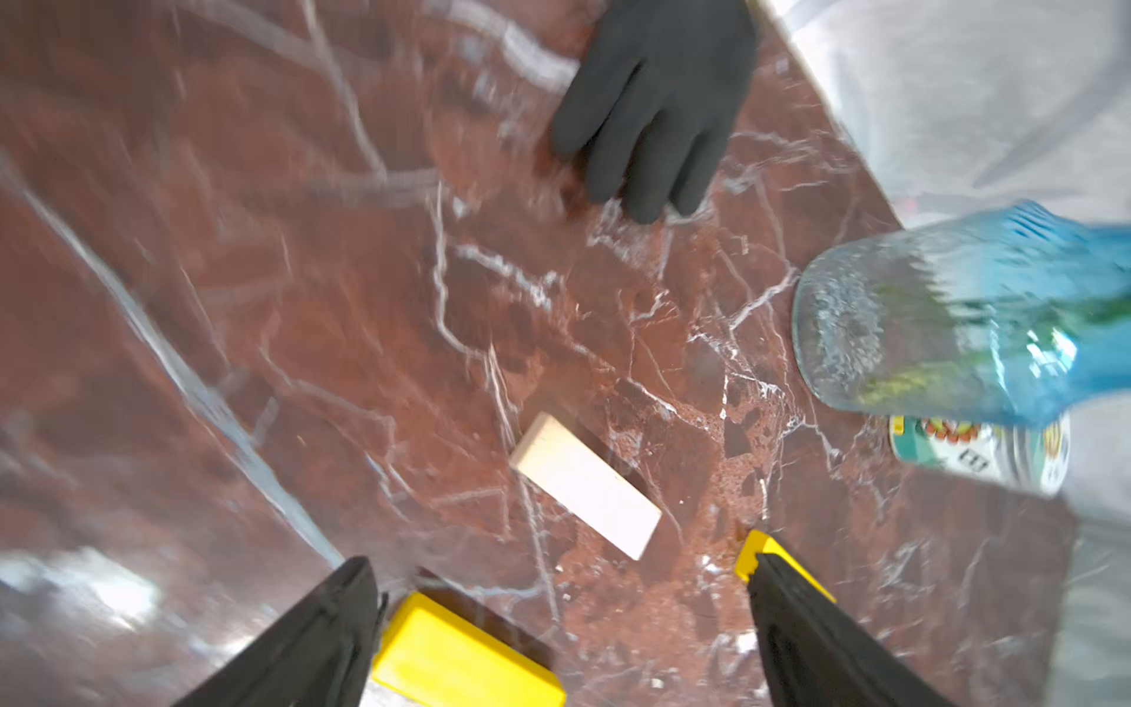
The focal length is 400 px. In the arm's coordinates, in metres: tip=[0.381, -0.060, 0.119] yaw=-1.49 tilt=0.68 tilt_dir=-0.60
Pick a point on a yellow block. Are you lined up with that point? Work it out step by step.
Yellow block: at (442, 661)
Where the gripper would land if lowered straight down: (460, 471)
Error right in the image ~ -0.011 m
Error up in the image ~ -0.073 m
Image right, in the arm's axes = (cos(yaw), sin(yaw)) = (cos(-1.49), sin(-1.49)) = (0.081, -0.997)
Image up, in the arm's axes = (-sin(yaw), cos(yaw)) = (0.997, 0.081)
Move = error right * image right + error up * image up = -0.011 * (0.081, -0.997) + (-0.073) * (0.997, 0.081) = (-0.074, 0.005) m
Target = tip + move = (0.381, -0.060) + (-0.074, 0.005) = (0.307, -0.055) m
Distance to move = sqrt((-0.074)**2 + 0.005**2) = 0.074 m
Lined up (within 0.02 m)? 0.074 >= 0.02, so no
